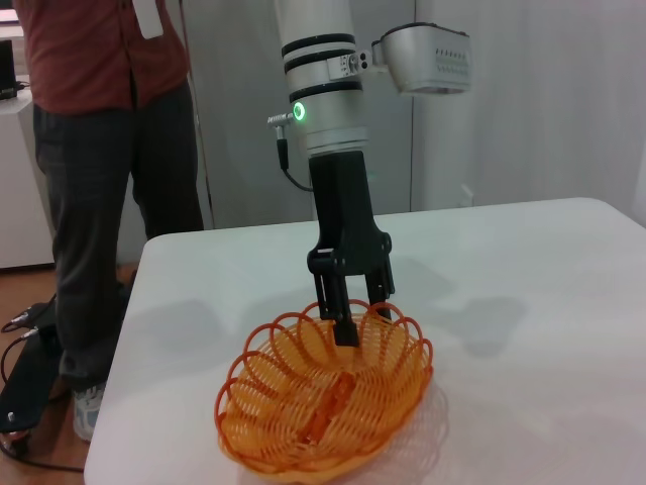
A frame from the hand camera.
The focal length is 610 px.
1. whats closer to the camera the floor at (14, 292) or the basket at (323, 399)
The basket.
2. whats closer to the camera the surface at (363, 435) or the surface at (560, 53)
The surface at (363, 435).
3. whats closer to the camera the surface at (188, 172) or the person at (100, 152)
The person at (100, 152).
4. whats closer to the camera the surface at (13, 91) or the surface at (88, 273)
The surface at (88, 273).
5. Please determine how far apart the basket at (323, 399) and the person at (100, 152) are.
Approx. 0.855 m.
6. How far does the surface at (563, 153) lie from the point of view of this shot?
Approx. 1.207 m.
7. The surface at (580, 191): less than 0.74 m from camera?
No.
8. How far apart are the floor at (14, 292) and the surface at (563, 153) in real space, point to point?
Approx. 1.645 m.
